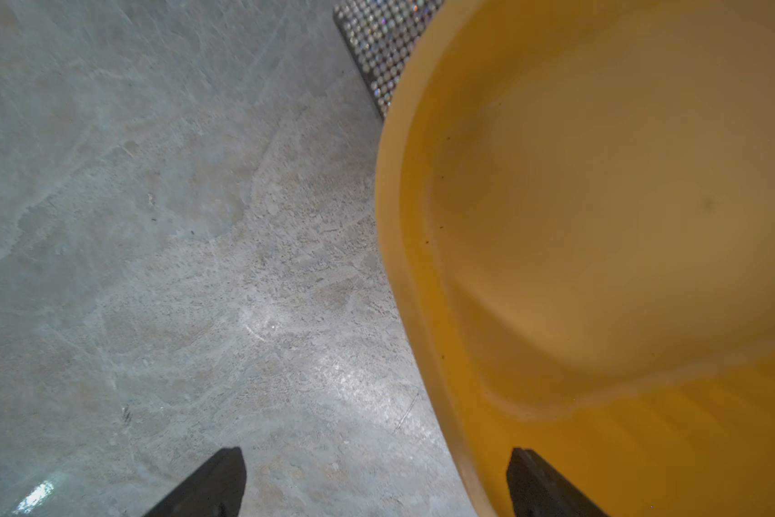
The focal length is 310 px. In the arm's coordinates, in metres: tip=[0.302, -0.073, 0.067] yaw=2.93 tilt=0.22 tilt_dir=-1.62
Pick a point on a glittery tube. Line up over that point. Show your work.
Glittery tube: pixel (383, 42)
Going straight down, the gripper lands at: (382, 363)
Offset right in the image ≈ 0.001 m
Offset up in the image ≈ 0.128 m
Image right, in the arm's axes = (cos(yaw), sin(yaw)) = (cos(2.93), sin(2.93)) = (-0.978, 0.210)
Image up, in the arm's axes = (-sin(yaw), cos(yaw)) = (-0.210, -0.978)
Move = offset right * image right + offset up * image up = 0.001 * (-0.978, 0.210) + 0.128 * (-0.210, -0.978) = (-0.028, -0.125) m
New position = tip + move = (0.302, -0.073) + (-0.028, -0.125) = (0.274, -0.198) m
Length of the move = sqrt((-0.028)^2 + (-0.125)^2) = 0.128 m
Lined up before moving (within 0.02 m)? 0.128 >= 0.02, so no
